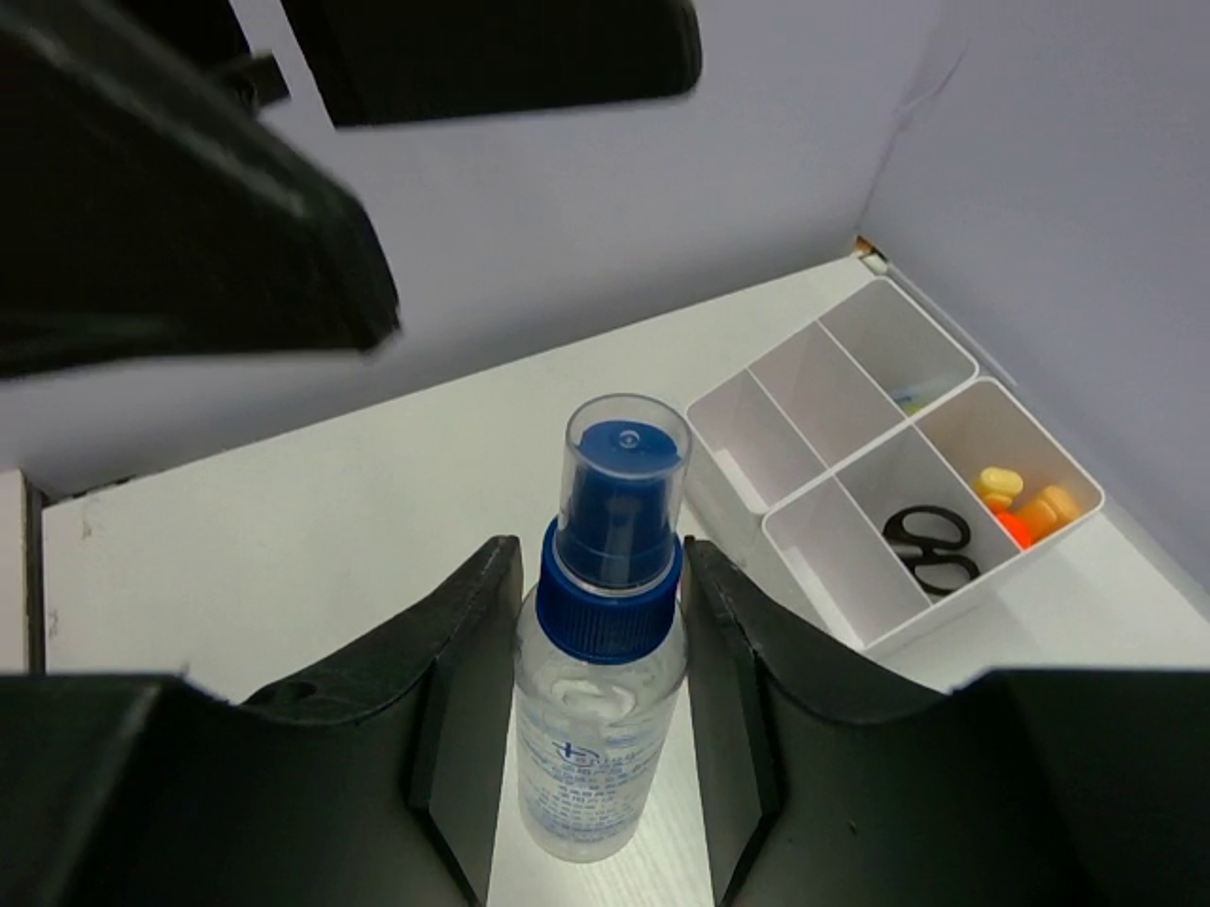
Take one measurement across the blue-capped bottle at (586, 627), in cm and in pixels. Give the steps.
Physical size ≈ 2.7 cm
Edges: (519, 626), (684, 630)
Size in pixels = √((684 − 519)² + (630 − 626)²) = 165 px
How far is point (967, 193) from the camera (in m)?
0.60
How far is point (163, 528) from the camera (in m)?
0.51
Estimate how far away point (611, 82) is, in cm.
10.5
